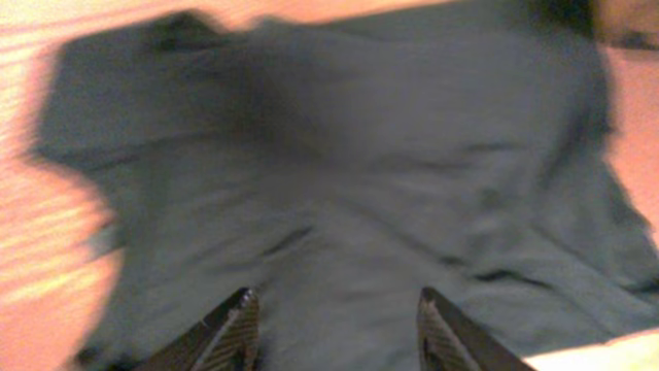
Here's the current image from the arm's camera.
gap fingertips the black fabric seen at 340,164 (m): 0.20
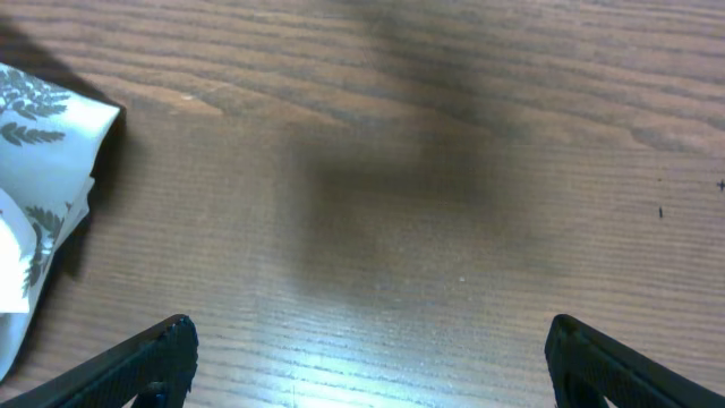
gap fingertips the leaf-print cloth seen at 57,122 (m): 0.20
